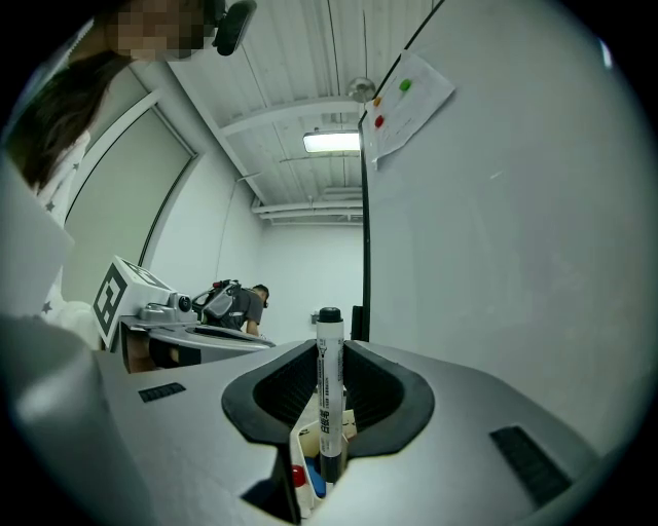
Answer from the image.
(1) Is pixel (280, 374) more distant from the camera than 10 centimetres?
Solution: No.
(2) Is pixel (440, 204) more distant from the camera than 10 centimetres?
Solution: Yes.
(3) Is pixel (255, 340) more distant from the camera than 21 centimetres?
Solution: No.
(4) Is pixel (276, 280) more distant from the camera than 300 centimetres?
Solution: No.
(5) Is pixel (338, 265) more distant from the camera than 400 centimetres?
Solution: No.
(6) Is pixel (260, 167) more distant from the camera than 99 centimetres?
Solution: Yes.
